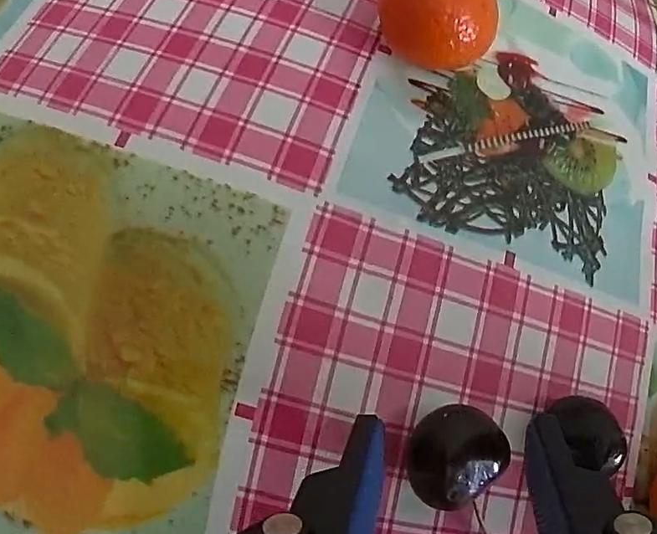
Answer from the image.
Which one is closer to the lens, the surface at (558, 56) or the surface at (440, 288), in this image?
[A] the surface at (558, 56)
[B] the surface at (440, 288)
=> B
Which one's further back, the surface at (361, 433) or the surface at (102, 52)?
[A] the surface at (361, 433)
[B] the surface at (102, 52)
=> B
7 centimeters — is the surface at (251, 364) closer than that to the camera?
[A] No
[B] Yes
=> A
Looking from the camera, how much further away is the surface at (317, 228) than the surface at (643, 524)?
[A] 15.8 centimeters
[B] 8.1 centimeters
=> B
